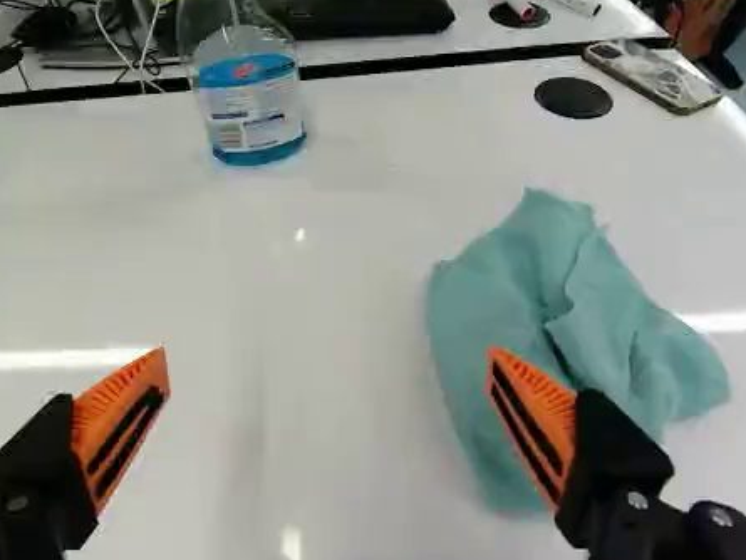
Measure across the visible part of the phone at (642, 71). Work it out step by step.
Physical size ≈ 16.3 cm
Opposite edges: (591, 45), (708, 105)
Apparent size = √((708 − 591)² + (105 − 45)²) = 131 px
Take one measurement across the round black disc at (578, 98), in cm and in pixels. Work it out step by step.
Physical size ≈ 9.3 cm
Opposite edges: (533, 98), (611, 98)
Apparent size = 611 − 533 = 78 px
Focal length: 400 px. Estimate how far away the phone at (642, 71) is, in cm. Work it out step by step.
Distance = focal length × physical size ÷ apparent size = 400 × 16.3 ÷ 131 = 49.8 cm
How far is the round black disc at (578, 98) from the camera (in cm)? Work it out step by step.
Distance = focal length × physical size ÷ apparent size = 400 × 9.3 ÷ 78 = 47.7 cm
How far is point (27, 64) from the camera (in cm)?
60.3
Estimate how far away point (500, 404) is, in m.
0.166
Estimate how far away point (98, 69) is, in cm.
58.0
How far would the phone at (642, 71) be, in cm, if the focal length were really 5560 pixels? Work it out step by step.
Distance = focal length × physical size ÷ apparent size = 5560 × 16.3 ÷ 131 = 691.8 cm
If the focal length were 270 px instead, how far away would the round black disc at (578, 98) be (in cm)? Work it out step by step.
Distance = focal length × physical size ÷ apparent size = 270 × 9.3 ÷ 78 = 32.2 cm
